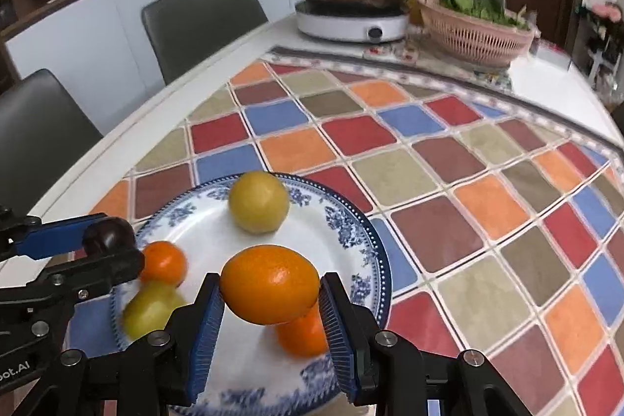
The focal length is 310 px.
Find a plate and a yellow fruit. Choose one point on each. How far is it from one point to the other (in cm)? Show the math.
Plate: pixel (358, 235), depth ≈ 22.6 cm
Yellow fruit: pixel (258, 203), depth ≈ 22.6 cm
Difference in the image plane ≈ 8.0 cm
Depth difference = 22.6 − 22.6 = 0.0 cm
Distance = √(difference in the image plane² + depth difference²) = √(8.0² + 0.0²) = 8.0 cm
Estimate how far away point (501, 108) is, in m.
0.34
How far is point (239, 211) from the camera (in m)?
0.23
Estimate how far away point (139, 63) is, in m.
0.90
